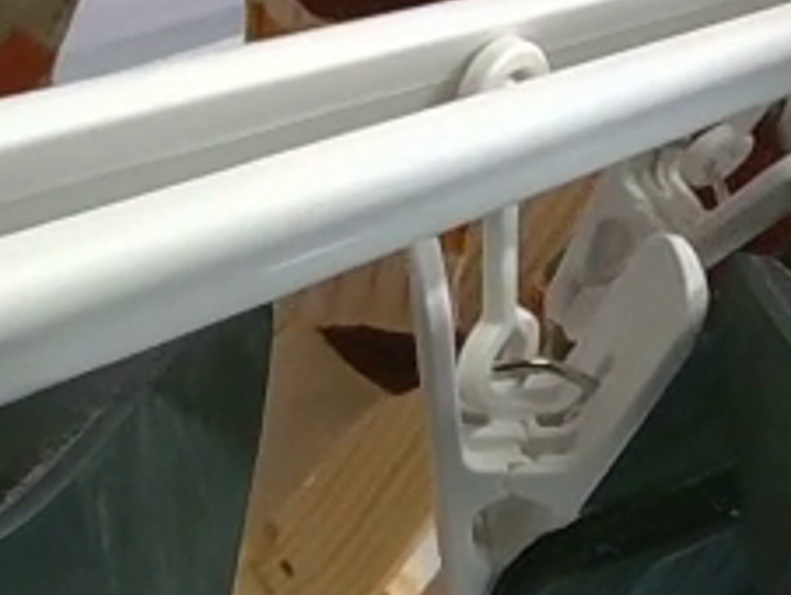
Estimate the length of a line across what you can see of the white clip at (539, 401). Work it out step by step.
Actual span ≈ 2.6 cm
Edge pixels: (430, 414), (663, 387)
Span in the image = √((663 - 430)² + (414 - 387)²) = 235 px
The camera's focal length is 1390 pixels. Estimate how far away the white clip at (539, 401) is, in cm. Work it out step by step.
Distance from the camera = focal length · actual span / span in the image = 1390 · 2.6 / 235 = 15.4 cm
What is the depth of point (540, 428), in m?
0.152
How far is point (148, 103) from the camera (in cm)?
10.1
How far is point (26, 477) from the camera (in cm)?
9.0
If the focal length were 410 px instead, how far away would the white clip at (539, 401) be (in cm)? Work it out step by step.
Distance from the camera = focal length · actual span / span in the image = 410 · 2.6 / 235 = 4.5 cm
